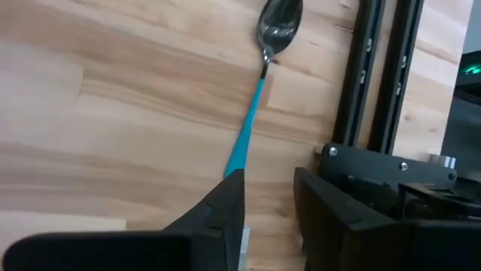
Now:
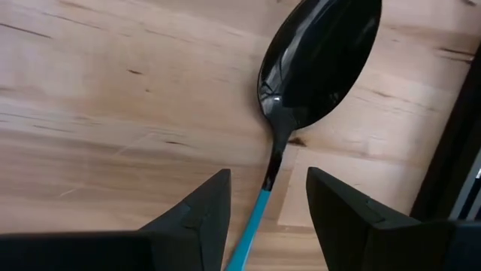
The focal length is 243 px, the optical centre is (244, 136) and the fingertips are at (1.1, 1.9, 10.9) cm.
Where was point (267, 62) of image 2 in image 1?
[265, 6]
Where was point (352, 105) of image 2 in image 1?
[299, 47]
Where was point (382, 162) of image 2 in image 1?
[318, 78]
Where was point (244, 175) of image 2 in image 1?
[250, 75]
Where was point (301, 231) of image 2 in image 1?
[280, 112]
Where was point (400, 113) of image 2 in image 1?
[324, 53]
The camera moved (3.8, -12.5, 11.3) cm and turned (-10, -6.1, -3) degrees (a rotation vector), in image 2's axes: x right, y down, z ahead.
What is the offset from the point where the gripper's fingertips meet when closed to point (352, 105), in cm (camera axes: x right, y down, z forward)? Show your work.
In image 1: (299, 47)
Lens distortion: small
Without the rotation = (299, 47) rotated by (10, 6.1, 3) degrees = (340, -5)
Parallax in y = -5 - 105 = -110 px
Pixels from centre = -5 - 136 = -141 px
Depth = (focal length × move down - pixels from centre × move ahead) / parallax = (243 × (-12.5) - (-141) × 11.3) / (-110) = (-3037.5 - (-1593.3)) / (-110) = -1444.2 / (-110) = 13.1 cm
Right of the camera = (x - centre x) × depth / focal length = (352 - 244) × 13.1 / 243 = 5.8 cm
Down from the camera = (y - centre y) × depth / focal length = (105 - 136) × 13.1 / 243 = -1.7 cm
Offset = (right, down, depth) - fingertips = (5.8, -1.7, 13.1) - (1.1, 1.9, 10.9) = (4.7, -3.6, 2.2) cm
Is that point where the fingertips would close? no
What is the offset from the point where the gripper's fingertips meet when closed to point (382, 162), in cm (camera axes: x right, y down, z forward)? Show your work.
In image 1: (318, 78)
Lens distortion: small
Without the rotation = (318, 78) rotated by (10, 6.1, 3) degrees = (357, 32)
Parallax in y = 32 - 162 = -130 px
Pixels from centre = 32 - 136 = -104 px
Depth = (focal length × move down - pixels from centre × move ahead) / parallax = (243 × (-12.5) - (-104) × 11.3) / (-130) = (-3037.5 - (-1175.2)) / (-130) = -1862.3 / (-130) = 14.3 cm
Right of the camera = (x - centre x) × depth / focal length = (382 - 244) × 14.3 / 243 = 8.1 cm
Down from the camera = (y - centre y) × depth / focal length = (162 - 136) × 14.3 / 243 = 1.5 cm
Offset = (right, down, depth) - fingertips = (8.1, 1.5, 14.3) - (1.1, 1.9, 10.9) = (7.0, -0.4, 3.4) cm
Is that point where the fingertips would close? no
